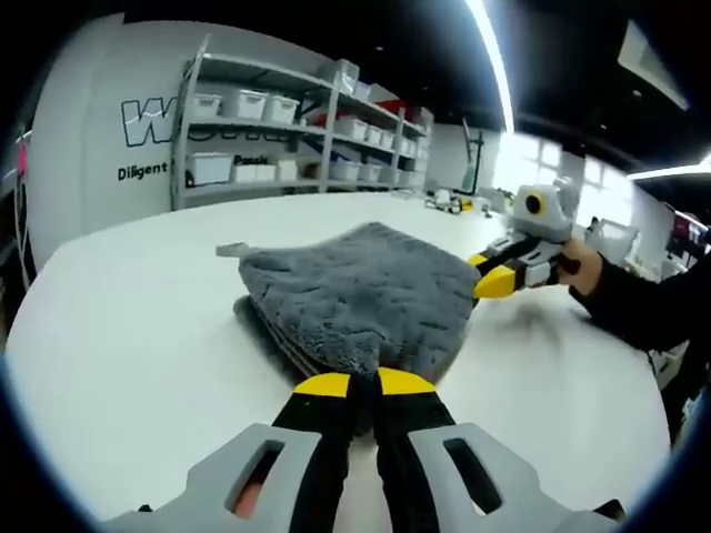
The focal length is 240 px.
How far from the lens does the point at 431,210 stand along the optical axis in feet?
3.473

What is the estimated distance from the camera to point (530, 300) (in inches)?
12.22

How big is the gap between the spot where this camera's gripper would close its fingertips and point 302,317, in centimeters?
3.9

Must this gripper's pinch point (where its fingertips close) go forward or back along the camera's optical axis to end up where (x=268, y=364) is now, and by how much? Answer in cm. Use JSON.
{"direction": "forward", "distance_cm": 3.7}

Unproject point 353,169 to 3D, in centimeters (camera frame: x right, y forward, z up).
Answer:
(-7.9, 300.8, 130.3)

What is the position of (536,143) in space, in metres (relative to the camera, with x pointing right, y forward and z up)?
(4.298, 3.969, 2.976)

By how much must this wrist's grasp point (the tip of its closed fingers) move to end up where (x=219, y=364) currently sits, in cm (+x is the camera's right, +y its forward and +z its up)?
(-10.7, 2.5, -2.7)

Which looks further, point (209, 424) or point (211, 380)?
point (211, 380)

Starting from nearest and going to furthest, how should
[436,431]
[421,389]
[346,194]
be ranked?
[436,431] → [421,389] → [346,194]

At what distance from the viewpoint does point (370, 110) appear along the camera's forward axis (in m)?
2.817

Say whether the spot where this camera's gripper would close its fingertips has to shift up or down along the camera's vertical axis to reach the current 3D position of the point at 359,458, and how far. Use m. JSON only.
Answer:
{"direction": "down", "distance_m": 0.061}

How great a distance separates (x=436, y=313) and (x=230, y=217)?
23.01 inches

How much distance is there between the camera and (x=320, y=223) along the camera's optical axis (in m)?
0.566

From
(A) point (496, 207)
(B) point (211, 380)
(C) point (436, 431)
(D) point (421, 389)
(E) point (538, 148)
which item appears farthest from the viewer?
(E) point (538, 148)

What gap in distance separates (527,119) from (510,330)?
18.254ft

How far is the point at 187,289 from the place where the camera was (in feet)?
0.762

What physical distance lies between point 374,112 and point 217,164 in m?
2.314

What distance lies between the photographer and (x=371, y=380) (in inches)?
4.29

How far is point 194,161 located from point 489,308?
7.298 ft

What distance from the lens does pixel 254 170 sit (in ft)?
6.834

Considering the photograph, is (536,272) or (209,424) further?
(536,272)

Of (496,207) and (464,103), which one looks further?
(464,103)

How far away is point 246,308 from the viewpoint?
0.731 ft

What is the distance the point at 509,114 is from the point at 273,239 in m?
4.963

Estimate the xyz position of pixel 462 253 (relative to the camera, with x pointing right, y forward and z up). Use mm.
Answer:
(225, 482, 27)

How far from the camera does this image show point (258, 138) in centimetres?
231.1

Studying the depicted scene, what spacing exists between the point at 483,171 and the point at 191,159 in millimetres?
5762
